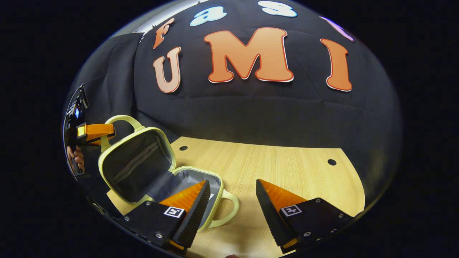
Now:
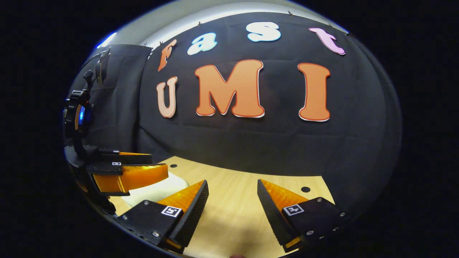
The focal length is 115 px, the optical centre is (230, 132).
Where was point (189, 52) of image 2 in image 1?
[192, 24]
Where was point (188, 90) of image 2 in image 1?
[195, 59]
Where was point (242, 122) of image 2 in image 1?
[267, 87]
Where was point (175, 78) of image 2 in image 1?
[178, 48]
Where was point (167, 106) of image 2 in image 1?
[168, 80]
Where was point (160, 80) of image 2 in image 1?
[157, 56]
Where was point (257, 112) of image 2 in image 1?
[286, 76]
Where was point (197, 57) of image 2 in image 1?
[203, 27]
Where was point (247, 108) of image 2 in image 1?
[274, 72]
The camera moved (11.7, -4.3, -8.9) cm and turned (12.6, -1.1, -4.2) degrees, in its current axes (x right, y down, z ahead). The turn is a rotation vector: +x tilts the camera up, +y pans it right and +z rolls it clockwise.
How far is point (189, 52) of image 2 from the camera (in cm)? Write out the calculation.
Same point in image 1: (192, 24)
Lens distortion: too large to triangulate
Estimated depth ~ 55.0 cm
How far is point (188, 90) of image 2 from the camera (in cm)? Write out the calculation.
Same point in image 1: (195, 59)
Lens distortion: too large to triangulate
Estimated depth ~ 60.8 cm
